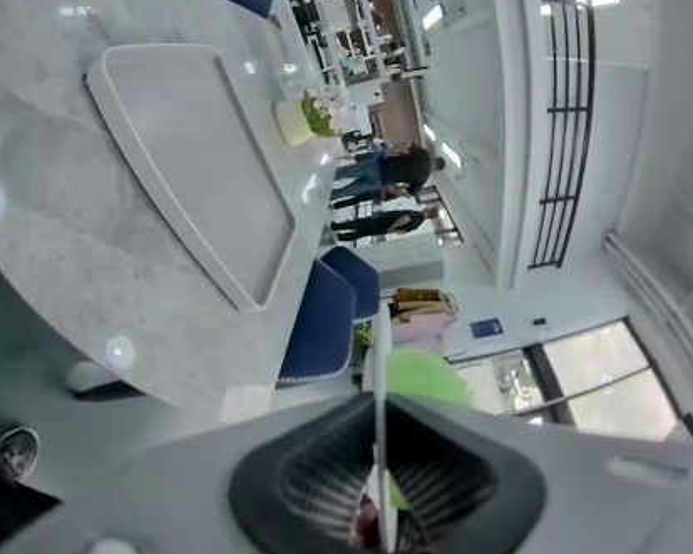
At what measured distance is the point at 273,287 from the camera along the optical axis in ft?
1.415

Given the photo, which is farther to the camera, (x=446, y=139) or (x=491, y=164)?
(x=446, y=139)

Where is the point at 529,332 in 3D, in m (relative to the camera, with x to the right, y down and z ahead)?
(2.796, 0.875, 3.262)

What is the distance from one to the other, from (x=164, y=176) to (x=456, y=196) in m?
5.835

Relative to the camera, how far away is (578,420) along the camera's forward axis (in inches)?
91.47

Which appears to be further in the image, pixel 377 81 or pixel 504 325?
pixel 504 325

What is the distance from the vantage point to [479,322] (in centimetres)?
365.0

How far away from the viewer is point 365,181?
2.989 meters

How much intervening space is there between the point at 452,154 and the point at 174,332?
5.357 metres

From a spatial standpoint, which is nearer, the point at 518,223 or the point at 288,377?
the point at 288,377

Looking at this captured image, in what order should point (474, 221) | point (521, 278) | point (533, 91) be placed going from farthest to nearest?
point (474, 221) > point (521, 278) > point (533, 91)

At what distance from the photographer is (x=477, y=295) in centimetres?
395.3

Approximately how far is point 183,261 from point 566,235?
4.929 m

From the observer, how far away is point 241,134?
42.6cm

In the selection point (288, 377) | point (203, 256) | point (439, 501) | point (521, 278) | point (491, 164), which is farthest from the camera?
point (521, 278)

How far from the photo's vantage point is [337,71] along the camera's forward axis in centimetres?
213.5

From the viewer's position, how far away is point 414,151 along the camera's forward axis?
2.810 metres

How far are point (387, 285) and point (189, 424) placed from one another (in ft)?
14.849

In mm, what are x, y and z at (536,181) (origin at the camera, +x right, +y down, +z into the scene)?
(2393, -1221, 2569)

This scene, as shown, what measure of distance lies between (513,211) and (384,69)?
8.097 feet

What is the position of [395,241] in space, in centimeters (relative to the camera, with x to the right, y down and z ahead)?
(94.8, -68.1, 475.1)

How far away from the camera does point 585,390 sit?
2.492 meters

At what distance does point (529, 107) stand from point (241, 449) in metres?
3.367
